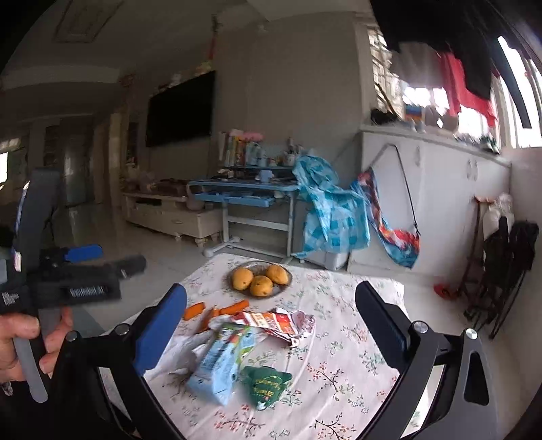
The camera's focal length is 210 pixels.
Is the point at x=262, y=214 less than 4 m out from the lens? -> yes
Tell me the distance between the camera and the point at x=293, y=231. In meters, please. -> 1.479
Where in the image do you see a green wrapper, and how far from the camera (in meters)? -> x=266, y=384, 0.201 m
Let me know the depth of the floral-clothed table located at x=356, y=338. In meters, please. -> 0.300
